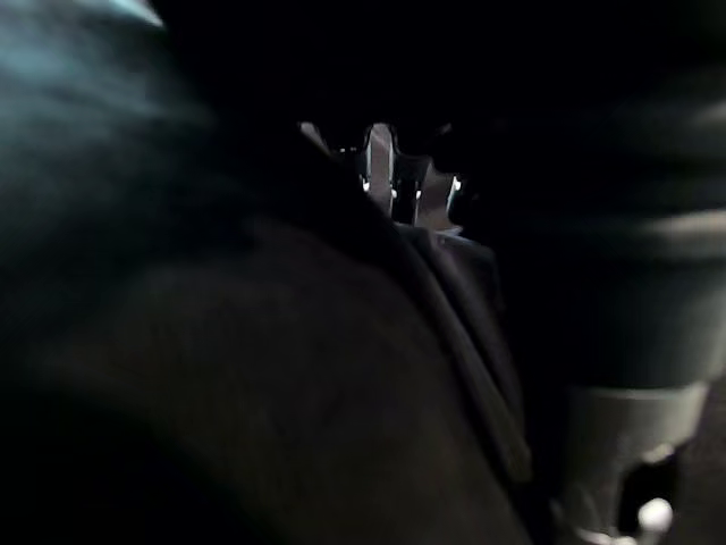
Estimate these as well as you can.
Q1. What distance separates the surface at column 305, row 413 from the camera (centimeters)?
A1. 5.6 cm, roughly.

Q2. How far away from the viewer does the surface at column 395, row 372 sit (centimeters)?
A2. 6.5 cm or so.

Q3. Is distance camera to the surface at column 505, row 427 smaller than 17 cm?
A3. yes

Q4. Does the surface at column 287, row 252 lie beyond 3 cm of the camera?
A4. yes

